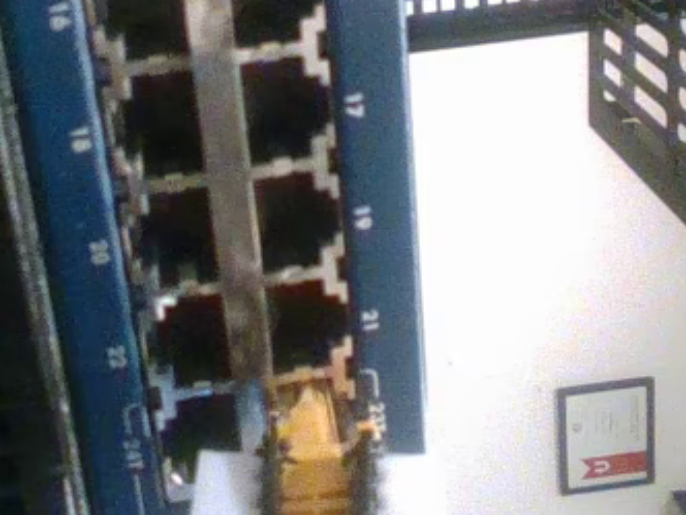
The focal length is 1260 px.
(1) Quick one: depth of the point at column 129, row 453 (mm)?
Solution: 158
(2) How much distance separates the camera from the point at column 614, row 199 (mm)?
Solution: 2961
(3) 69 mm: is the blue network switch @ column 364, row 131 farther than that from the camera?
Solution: Yes
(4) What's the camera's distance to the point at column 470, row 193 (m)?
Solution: 2.900
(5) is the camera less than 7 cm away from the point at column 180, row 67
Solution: No
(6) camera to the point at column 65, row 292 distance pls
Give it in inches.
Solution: 5.8
